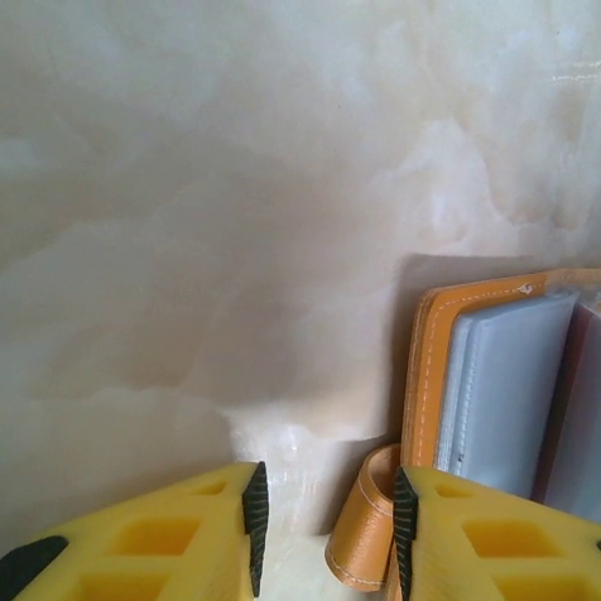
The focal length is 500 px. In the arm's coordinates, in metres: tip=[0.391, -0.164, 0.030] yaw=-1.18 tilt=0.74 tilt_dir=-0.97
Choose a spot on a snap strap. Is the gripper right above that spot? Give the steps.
Snap strap: at (361, 530)
Where the gripper would land: (285, 455)
Gap right in the image ~ 0.013 m
Gap up in the image ~ -0.021 m
Image right, in the arm's axes = (cos(yaw), sin(yaw)) = (cos(-1.18), sin(-1.18)) = (0.381, -0.925)
Image up, in the arm's axes = (-sin(yaw), cos(yaw)) = (0.925, 0.381)
Move = gap right * image right + gap up * image up = 0.013 * (0.381, -0.925) + (-0.021) * (0.925, 0.381) = (-0.014, -0.020) m
Goal = tip + move = (0.391, -0.164) + (-0.014, -0.020) = (0.377, -0.184) m
Distance to move = sqrt((-0.014)**2 + (-0.020)**2) = 0.024 m
Lined up (within 0.02 m)? 0.024 >= 0.02, so no
